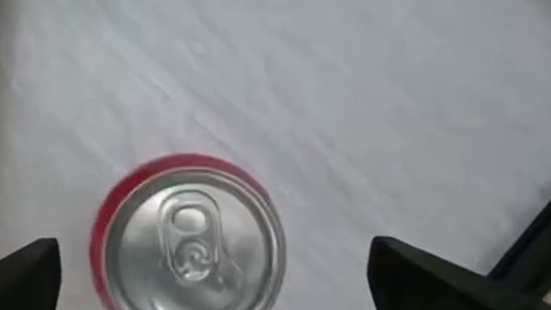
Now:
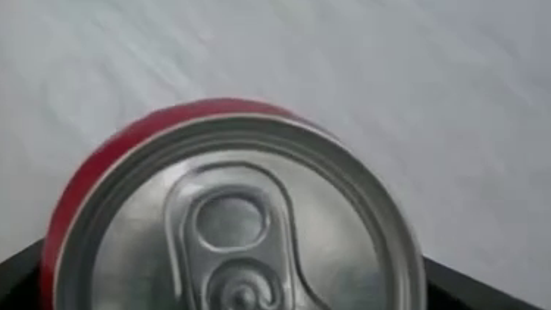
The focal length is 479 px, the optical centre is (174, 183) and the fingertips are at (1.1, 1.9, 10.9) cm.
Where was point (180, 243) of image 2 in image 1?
[163, 230]
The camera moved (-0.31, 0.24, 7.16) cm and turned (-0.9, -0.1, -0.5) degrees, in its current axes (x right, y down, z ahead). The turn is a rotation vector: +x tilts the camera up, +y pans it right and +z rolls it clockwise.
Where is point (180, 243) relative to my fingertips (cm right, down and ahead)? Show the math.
Match in image 1: (163, 230)
Lens distortion: small
Corrected for the turn = (163, 230) rotated by (0.9, 0.1, 0.5) degrees = (163, 222)
Shift in y = 222 - 243 = -21 px
Pixels from centre = 222 - 183 = 39 px
Depth = (focal length · move down - pixels from centre · move ahead) / shift = (479 · 0.24 - 39 · 7.16) / (-21) = (114.96 - 279.24) / (-21) = -164.28 / (-21) = 7.8 cm
Right of the camera = (x - centre x) · depth / focal length = (180 - 174) · 7.8 / 479 = 0.1 cm
Down from the camera = (y - centre y) · depth / focal length = (243 - 183) · 7.8 / 479 = 1.0 cm
Offset = (right, down, depth) - fingertips = (0.1, 1.0, 7.8) - (1.1, 1.9, 10.9) = (-1.0, -0.9, -3.1) cm
Between the fingers? no
